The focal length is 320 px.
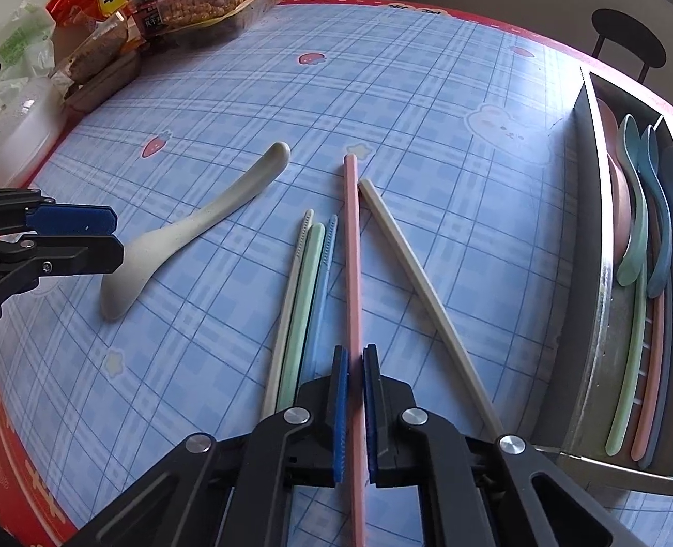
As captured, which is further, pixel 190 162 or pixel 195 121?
pixel 195 121

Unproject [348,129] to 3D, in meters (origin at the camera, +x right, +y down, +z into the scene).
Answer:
(0.007, -0.095, 0.194)

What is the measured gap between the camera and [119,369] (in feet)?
0.46

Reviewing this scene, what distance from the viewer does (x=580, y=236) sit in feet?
0.44

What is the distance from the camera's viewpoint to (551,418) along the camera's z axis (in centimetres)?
9.2

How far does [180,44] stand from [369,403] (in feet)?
1.58

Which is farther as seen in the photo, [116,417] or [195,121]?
[195,121]

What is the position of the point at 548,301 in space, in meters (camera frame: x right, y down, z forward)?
(0.103, 0.014, 0.130)

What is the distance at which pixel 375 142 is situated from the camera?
18.6 cm

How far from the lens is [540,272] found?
0.14m

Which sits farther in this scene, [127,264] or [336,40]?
[336,40]

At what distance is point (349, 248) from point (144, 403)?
0.13 metres

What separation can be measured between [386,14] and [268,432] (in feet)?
1.42

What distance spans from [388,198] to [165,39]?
0.43 m

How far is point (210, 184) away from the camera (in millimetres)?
188

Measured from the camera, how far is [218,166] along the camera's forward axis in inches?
7.68

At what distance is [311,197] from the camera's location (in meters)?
0.17

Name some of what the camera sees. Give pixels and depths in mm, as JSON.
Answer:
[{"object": "pink chopstick", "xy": [353, 260], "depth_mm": 148}]
